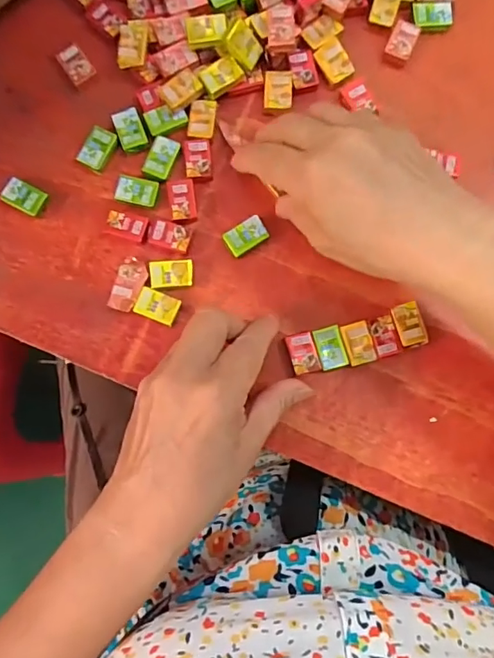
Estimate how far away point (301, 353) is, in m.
0.30
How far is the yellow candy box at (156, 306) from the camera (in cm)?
30.0
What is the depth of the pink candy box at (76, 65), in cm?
31.5
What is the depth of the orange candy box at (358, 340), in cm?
30.0
